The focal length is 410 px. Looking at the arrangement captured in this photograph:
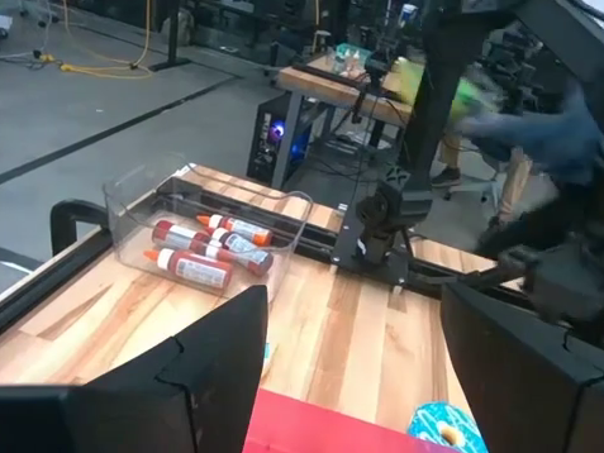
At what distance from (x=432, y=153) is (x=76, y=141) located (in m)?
2.741

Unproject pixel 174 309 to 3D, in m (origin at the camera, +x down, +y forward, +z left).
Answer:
(0.104, 0.520, 0.159)

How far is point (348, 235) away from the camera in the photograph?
700mm

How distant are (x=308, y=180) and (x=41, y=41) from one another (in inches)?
143.23

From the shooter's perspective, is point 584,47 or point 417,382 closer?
point 584,47

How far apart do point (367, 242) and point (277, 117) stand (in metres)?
1.899

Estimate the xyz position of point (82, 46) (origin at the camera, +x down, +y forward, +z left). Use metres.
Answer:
(-1.939, 4.516, 2.348)

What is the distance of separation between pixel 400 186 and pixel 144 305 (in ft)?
1.211

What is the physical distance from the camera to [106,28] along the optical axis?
5061mm

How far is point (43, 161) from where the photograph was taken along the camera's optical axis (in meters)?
2.416

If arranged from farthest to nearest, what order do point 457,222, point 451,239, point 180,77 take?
point 180,77 → point 457,222 → point 451,239

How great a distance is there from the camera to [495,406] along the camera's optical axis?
7.8 cm

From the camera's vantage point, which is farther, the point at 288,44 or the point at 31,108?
the point at 288,44

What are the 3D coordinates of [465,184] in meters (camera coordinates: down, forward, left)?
(-0.331, 3.141, -1.278)

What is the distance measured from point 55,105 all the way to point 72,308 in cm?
319.9

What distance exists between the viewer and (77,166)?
8.014 ft

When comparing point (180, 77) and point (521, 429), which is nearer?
point (521, 429)

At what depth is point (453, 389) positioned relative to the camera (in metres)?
0.502

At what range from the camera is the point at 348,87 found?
1.830 meters

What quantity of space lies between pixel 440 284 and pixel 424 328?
3.49 inches

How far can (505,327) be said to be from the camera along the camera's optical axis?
0.249ft

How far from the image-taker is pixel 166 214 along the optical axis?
2.254 feet

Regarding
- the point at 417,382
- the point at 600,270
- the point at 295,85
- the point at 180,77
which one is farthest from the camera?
the point at 180,77
